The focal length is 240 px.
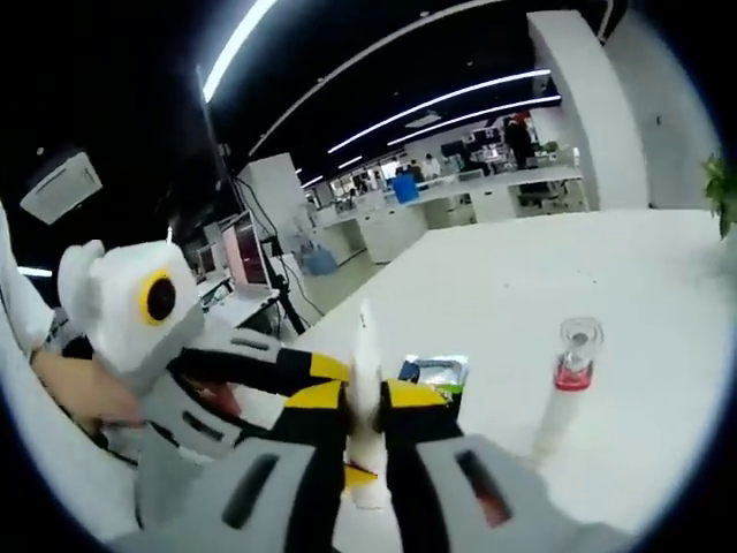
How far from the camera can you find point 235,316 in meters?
0.60

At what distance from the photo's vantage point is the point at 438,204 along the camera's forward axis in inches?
125.71

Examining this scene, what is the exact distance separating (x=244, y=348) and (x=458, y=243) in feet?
2.88

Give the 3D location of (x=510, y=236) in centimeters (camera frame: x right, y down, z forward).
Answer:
(52.0, -13.9, 75.2)

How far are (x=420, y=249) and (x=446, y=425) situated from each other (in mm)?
938

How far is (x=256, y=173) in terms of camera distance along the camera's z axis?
3913 millimetres

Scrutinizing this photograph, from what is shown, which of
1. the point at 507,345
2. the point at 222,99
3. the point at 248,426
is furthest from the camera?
the point at 222,99

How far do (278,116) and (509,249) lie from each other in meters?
3.62

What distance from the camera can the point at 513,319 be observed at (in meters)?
0.39

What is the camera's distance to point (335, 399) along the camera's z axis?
0.313ft

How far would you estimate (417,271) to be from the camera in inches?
30.59

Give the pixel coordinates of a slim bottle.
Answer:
(561, 392)

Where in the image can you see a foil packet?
(434, 375)

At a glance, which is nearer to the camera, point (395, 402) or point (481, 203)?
point (395, 402)

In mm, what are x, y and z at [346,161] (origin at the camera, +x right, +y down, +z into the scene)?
(-471, -2642, 5185)

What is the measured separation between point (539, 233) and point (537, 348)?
566mm

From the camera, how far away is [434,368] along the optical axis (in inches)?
14.49

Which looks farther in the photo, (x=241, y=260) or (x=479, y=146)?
(x=479, y=146)

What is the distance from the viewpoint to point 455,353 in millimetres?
385
